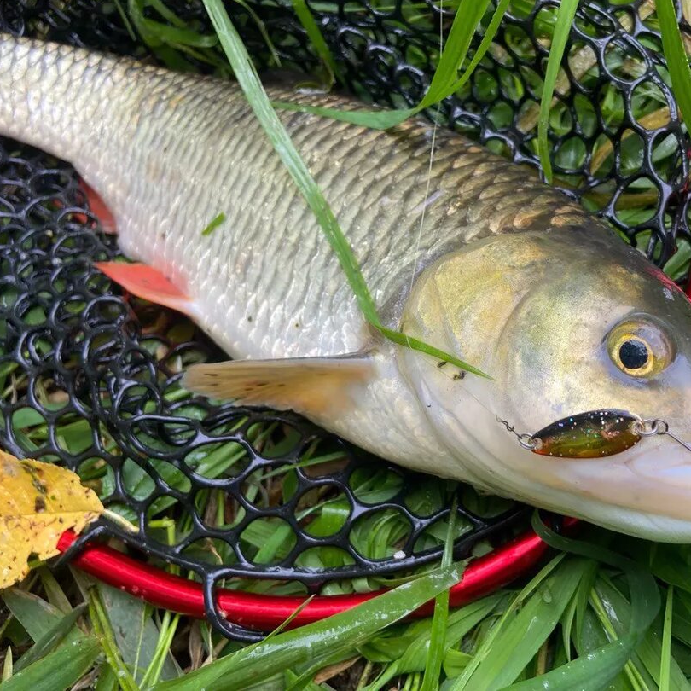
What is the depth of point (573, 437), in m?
0.224
